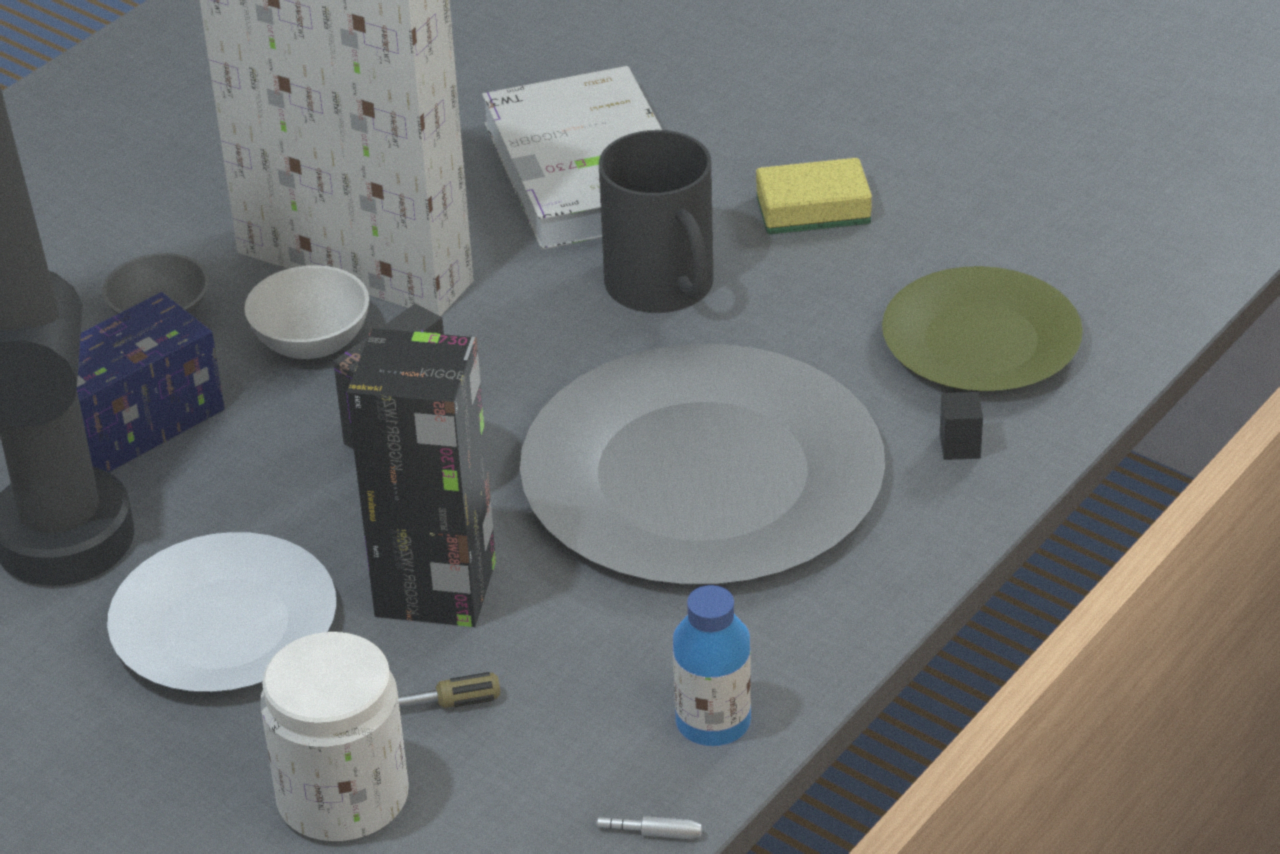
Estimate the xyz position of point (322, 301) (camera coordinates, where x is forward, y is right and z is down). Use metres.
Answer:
(2.309, -0.249, -0.098)

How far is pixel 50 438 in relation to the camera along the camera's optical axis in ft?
6.642

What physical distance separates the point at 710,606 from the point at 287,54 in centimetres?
59.5

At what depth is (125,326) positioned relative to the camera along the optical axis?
2186mm

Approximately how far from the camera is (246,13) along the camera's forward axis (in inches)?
86.92

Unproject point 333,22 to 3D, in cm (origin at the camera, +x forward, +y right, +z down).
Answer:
(216.8, -22.6, -29.8)

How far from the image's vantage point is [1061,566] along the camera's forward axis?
3077mm

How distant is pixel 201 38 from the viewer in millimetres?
2624

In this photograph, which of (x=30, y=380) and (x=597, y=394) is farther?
(x=597, y=394)

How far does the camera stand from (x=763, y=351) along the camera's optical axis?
2239 millimetres

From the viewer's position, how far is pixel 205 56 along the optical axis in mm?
2602

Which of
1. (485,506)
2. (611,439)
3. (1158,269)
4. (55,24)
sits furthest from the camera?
(55,24)

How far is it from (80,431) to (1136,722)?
2.505 ft

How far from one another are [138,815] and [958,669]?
1.233 metres

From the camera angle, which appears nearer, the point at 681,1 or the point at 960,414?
the point at 960,414

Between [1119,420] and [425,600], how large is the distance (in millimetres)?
543

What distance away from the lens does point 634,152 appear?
7.552ft
